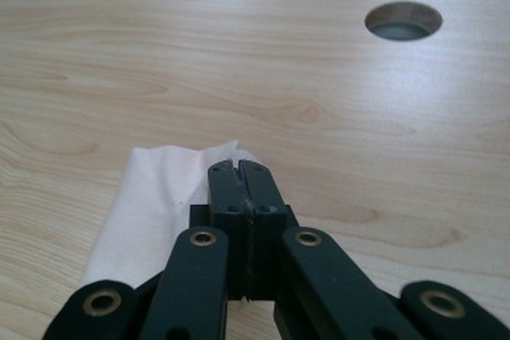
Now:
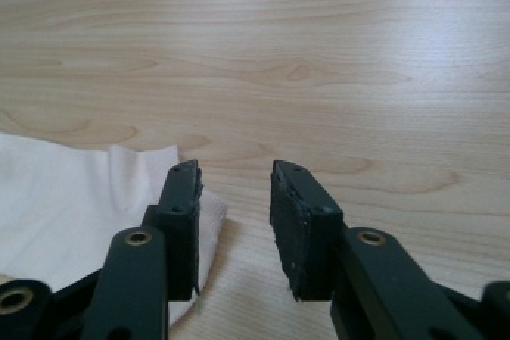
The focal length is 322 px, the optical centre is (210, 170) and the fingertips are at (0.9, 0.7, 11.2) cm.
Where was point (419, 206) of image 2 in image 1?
[423, 261]
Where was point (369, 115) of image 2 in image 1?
[376, 165]
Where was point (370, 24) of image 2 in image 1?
[376, 71]
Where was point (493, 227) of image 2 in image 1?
[490, 287]
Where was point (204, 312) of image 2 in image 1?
out of view
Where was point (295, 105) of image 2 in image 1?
[306, 148]
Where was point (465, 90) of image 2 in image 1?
[464, 148]
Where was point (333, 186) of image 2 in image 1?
[342, 234]
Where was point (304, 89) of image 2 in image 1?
[314, 132]
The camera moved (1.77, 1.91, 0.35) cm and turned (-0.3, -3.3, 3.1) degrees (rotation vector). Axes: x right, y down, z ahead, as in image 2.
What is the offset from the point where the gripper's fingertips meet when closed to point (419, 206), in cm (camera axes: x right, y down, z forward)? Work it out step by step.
Same point in image 1: (423, 261)
Lens distortion: small
With the camera's turn undone = (423, 261) rotated by (0.3, 3.3, -3.1) degrees = (455, 250)
Parallax in y = 250 - 206 = 44 px
Pixels from centre = 250 - 170 = 80 px
Depth = (focal length · move down - pixels from centre · move ahead) / parallax = (322 · 1.91 - 80 · 0.35) / 44 = (615.02 - 28) / 44 = 587.02 / 44 = 13.3 cm
Right of the camera = (x - centre x) · depth / focal length = (419 - 210) · 13.3 / 322 = 8.6 cm
Down from the camera = (y - centre y) · depth / focal length = (206 - 170) · 13.3 / 322 = 1.5 cm
From the fingertips = (right, down, depth) - fingertips = (8.6, 1.5, 13.3) - (0.9, 0.7, 11.2) = (7.7, 0.8, 2.1) cm
Between the fingers? no
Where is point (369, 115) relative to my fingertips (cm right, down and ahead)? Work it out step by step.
Same point in image 1: (376, 165)
Lens distortion: small
With the camera's turn undone = (376, 165) rotated by (0.3, 3.3, -3.1) degrees = (400, 153)
Parallax in y = 153 - 115 = 38 px
Pixels from centre = 153 - 170 = -17 px
Depth = (focal length · move down - pixels from centre · move ahead) / parallax = (322 · 1.91 - (-17) · 0.35) / 38 = (615.02 - (-5.95)) / 38 = 620.97 / 38 = 16.3 cm
Right of the camera = (x - centre x) · depth / focal length = (369 - 210) · 16.3 / 322 = 8.0 cm
Down from the camera = (y - centre y) · depth / focal length = (115 - 170) · 16.3 / 322 = -2.8 cm
From the fingertips = (right, down, depth) - fingertips = (8.0, -2.8, 16.3) - (0.9, 0.7, 11.2) = (7.1, -3.5, 5.1) cm
Between the fingers? no
